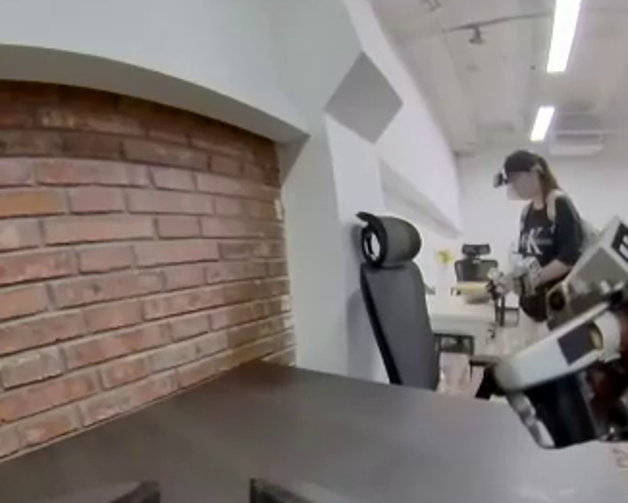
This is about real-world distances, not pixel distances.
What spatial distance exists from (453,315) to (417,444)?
112.9 centimetres

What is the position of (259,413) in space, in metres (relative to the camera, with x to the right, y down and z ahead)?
(-0.085, 0.288, 0.464)

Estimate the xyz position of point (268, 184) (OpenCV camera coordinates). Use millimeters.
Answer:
(-135, -215, 948)

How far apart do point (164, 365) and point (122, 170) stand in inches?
16.92

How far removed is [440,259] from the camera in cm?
197.9

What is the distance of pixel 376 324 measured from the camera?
0.732 metres

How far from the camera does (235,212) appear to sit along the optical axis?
80.0 centimetres

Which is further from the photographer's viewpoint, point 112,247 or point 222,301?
point 222,301

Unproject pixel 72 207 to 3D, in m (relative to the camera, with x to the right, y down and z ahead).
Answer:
(-0.418, -0.112, 0.421)

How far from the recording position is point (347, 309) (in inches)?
35.03

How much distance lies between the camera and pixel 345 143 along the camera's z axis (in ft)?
3.323

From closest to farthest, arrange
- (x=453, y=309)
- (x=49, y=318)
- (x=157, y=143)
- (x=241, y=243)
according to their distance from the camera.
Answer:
(x=49, y=318) < (x=157, y=143) < (x=241, y=243) < (x=453, y=309)

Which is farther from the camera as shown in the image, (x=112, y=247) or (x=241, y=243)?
(x=241, y=243)

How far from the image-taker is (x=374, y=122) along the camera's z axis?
1.150 m

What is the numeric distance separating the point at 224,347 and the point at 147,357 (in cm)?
22.6

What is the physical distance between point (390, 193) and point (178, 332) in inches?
65.85

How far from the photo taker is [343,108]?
3.206 feet

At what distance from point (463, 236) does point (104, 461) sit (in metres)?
4.500

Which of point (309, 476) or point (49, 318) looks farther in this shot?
point (49, 318)

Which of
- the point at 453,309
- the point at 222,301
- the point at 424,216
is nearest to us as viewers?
the point at 222,301

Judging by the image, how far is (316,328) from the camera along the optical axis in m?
0.935

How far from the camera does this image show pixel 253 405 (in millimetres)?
495

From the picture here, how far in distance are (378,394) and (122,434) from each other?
0.499m
